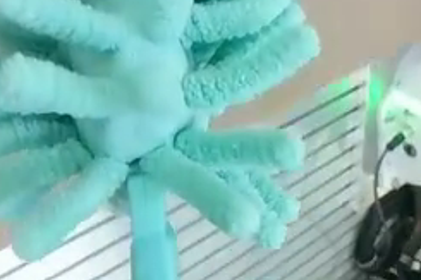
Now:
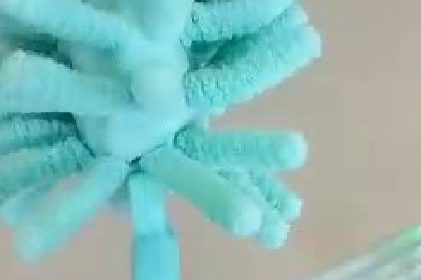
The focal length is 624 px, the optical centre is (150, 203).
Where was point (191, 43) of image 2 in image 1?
moved
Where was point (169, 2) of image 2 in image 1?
moved
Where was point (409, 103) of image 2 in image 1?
out of view
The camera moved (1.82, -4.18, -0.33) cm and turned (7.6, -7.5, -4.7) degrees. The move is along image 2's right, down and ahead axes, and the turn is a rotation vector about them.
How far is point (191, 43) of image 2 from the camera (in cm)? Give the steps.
Same point in image 1: it moved, so can't triangulate
Depth ≈ 11.6 cm
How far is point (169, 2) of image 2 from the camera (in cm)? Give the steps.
Same point in image 1: it moved, so can't triangulate
Depth ≈ 10.4 cm
